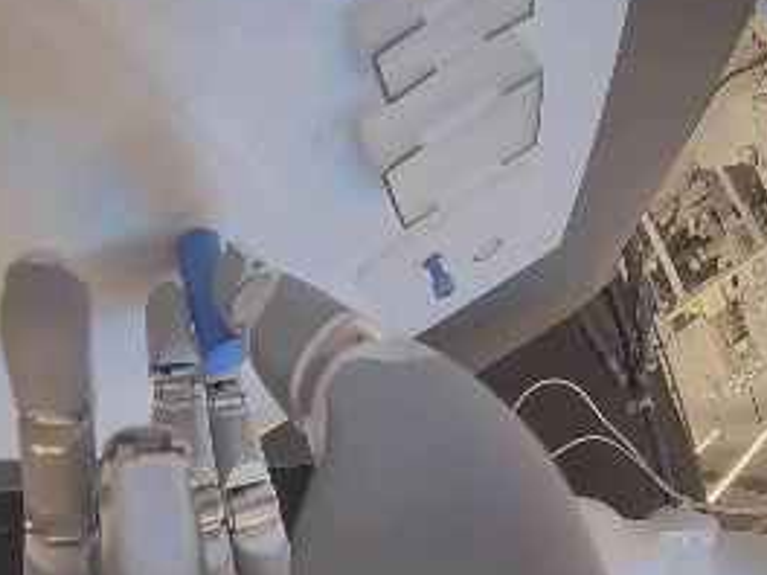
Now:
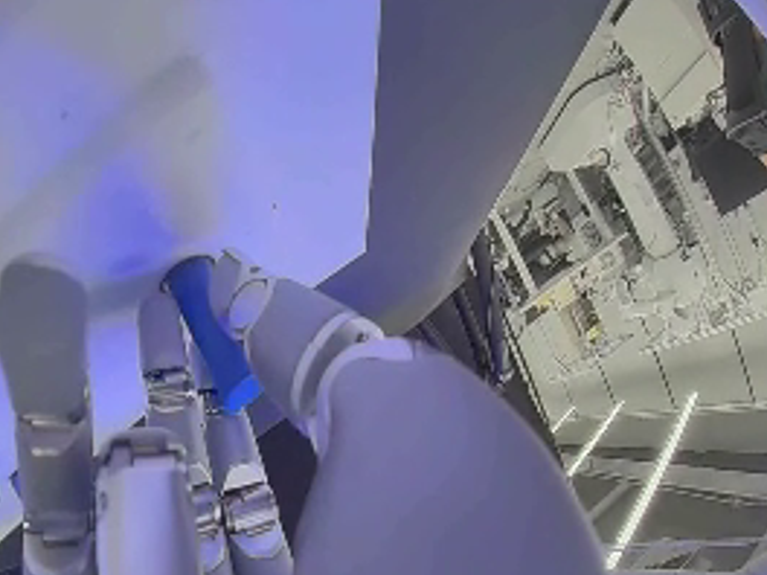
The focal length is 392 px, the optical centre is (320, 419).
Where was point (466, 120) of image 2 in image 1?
[627, 166]
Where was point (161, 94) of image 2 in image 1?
[513, 166]
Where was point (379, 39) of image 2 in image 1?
[590, 139]
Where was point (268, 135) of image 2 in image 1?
[538, 182]
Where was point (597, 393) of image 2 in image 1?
[744, 416]
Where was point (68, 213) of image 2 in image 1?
[466, 208]
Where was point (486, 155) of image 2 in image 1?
[638, 183]
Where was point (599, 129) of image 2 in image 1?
[746, 124]
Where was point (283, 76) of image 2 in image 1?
[552, 158]
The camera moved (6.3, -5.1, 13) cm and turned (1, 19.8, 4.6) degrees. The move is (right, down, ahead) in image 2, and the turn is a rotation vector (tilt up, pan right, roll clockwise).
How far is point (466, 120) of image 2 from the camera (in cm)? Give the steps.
Same point in image 1: (627, 166)
Lens distortion: too large to triangulate
Depth ≈ 16.2 cm
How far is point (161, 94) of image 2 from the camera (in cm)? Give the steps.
Same point in image 1: (513, 166)
Lens distortion: too large to triangulate
Depth ≈ 7.2 cm
